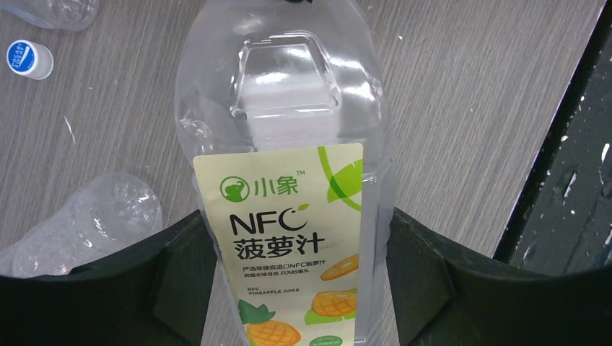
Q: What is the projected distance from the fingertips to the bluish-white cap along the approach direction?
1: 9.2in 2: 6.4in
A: 2
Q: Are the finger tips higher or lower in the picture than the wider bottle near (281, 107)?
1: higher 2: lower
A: 2
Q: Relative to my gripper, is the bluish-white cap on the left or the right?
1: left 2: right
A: 1
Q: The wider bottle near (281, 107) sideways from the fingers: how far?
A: 0.2in left
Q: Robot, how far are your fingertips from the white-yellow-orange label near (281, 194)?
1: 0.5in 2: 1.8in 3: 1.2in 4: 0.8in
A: 2
